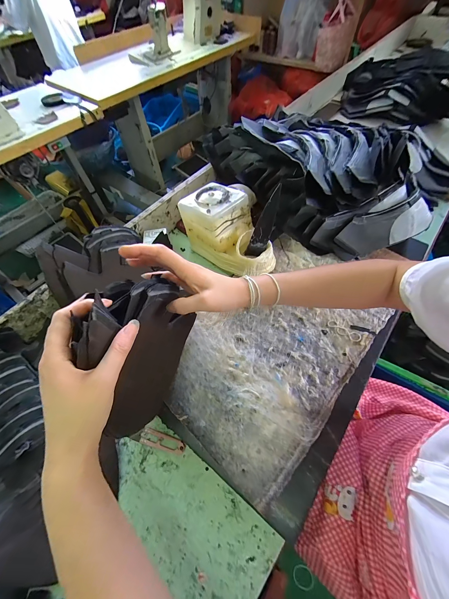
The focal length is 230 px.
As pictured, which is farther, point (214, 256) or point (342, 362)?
point (214, 256)

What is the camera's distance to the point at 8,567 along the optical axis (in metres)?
0.277

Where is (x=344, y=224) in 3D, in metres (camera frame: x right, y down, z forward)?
(0.242, -0.151, 0.472)

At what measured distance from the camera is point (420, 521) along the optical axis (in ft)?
0.616

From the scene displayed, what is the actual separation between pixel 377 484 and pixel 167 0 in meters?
2.746

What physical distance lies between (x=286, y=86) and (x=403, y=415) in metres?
2.277

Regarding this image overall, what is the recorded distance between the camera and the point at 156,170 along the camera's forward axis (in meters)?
1.662

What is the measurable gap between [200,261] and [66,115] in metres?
1.159

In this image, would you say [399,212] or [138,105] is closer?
[399,212]

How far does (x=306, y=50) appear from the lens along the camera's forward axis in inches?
60.73

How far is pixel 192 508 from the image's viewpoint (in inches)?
12.53

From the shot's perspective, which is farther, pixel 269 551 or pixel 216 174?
pixel 216 174

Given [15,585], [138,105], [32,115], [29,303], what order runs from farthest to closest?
[138,105], [32,115], [29,303], [15,585]

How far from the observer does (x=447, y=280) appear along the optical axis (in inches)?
9.99

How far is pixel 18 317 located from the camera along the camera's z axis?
414mm

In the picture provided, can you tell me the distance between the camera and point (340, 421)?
13.46 inches

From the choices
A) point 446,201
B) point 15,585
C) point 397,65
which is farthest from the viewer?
point 397,65

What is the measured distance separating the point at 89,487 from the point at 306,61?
2346 millimetres

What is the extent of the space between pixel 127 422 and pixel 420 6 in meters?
2.003

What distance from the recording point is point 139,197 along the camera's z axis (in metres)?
1.534

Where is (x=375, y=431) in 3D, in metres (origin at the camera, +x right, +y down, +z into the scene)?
(0.269, 0.235, 0.417)

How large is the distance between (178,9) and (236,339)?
255.6 cm

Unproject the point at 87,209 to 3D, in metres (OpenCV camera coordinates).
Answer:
(-0.925, -0.606, 1.588)
